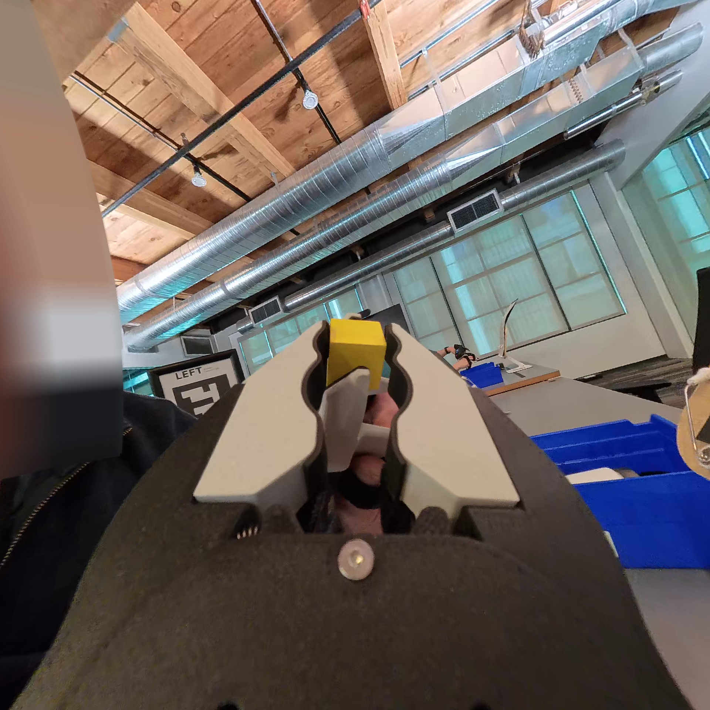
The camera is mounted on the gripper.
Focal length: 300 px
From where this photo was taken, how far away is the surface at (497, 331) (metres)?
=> 4.95 metres
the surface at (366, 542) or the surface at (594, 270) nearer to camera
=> the surface at (366, 542)
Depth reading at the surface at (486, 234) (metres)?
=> 5.00 metres
